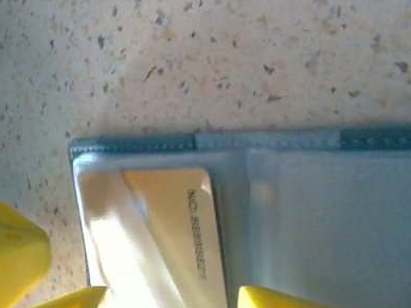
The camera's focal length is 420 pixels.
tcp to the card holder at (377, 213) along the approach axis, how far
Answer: 1.2 cm
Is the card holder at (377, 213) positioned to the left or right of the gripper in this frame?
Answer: right
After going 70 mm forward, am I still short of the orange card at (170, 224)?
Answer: no
